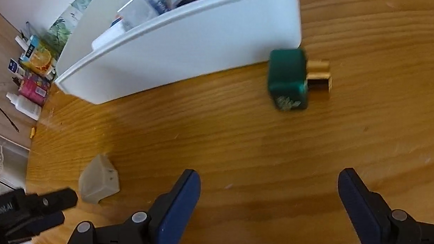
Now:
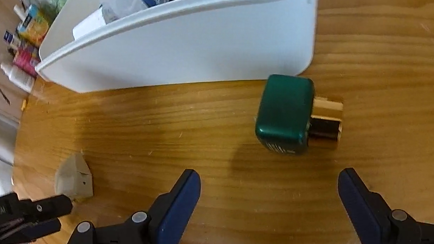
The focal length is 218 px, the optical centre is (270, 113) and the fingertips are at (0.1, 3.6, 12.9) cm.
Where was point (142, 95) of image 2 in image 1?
[161, 93]
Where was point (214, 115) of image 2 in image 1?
[229, 95]
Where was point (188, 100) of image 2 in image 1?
[204, 88]
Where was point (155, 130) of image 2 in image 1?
[178, 117]
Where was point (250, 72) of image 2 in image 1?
[253, 57]
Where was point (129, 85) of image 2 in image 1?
[148, 87]
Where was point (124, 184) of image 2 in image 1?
[152, 171]
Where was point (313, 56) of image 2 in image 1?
[302, 38]
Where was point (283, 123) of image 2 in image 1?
[287, 80]
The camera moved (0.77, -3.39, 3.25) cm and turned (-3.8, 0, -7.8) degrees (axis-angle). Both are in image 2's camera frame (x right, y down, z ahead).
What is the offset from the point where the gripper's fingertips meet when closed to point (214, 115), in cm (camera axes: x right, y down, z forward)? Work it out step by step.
Match in image 1: (229, 95)
Lens distortion: small
Corrected for the turn = (229, 95) rotated by (3.8, 0, 7.8) degrees = (232, 75)
Shift in y = 75 - 115 = -40 px
Pixels from centre = 75 - 113 = -38 px
Depth = (focal length × move down - pixels from centre × move ahead) / shift = (218 × (-3.39) - (-38) × 3.25) / (-40) = (-739.02 - (-123.5)) / (-40) = -615.52 / (-40) = 15.4 cm
Right of the camera = (x - centre x) × depth / focal length = (214 - 270) × 15.4 / 218 = -4.0 cm
Down from the camera = (y - centre y) × depth / focal length = (115 - 113) × 15.4 / 218 = 0.1 cm
Offset = (right, down, depth) - fingertips = (-4.0, 0.1, 15.4) - (0.1, 3.6, 12.9) = (-4.1, -3.5, 2.5) cm
Is that point where the fingertips would close? no
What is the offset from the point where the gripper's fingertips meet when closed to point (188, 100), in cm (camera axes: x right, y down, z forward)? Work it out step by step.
Match in image 1: (204, 88)
Lens distortion: small
Corrected for the turn = (204, 88) rotated by (3.8, 0, 7.8) degrees = (208, 64)
Shift in y = 64 - 100 = -36 px
Pixels from centre = 64 - 113 = -49 px
Depth = (focal length × move down - pixels from centre × move ahead) / shift = (218 × (-3.39) - (-49) × 3.25) / (-36) = (-739.02 - (-159.25)) / (-36) = -579.77 / (-36) = 16.1 cm
Right of the camera ≈ -6.4 cm
Down from the camera ≈ -1.1 cm
Offset = (right, down, depth) - fingertips = (-6.4, -1.1, 16.1) - (0.1, 3.6, 12.9) = (-6.5, -4.7, 3.2) cm
Is that point where the fingertips would close? no
